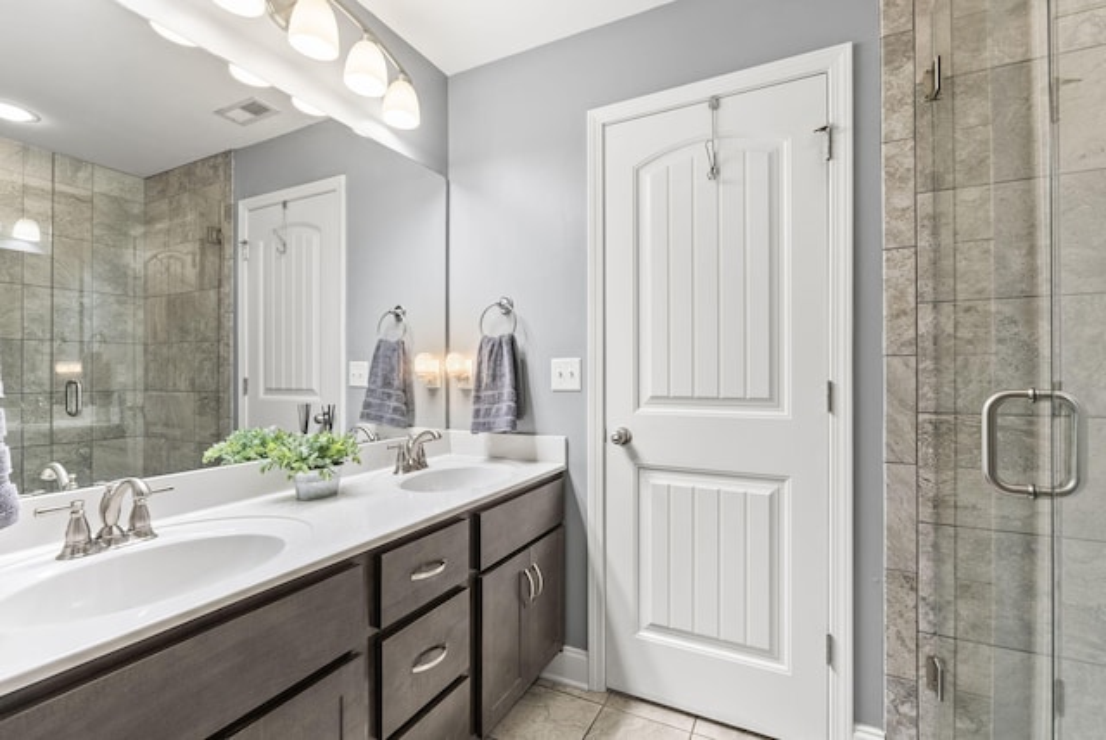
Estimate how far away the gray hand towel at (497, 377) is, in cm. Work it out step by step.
Edge pixels: (502, 333), (496, 433)
Real size: about 38.3 cm
Size in the image = sqrt((502 - 496)^2 + (433 - 333)^2) = 100 px
Focal length: about 520 px
Distance = focal length * real size / size in the image = 520 * 38.3 / 100 = 199.2 cm
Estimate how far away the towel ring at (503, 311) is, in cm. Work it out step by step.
Edge pixels: (502, 296), (502, 334)
Real size: about 15.1 cm
Size in the image = 334 - 296 = 38 px
Distance = focal length * real size / size in the image = 520 * 15.1 / 38 = 206.6 cm
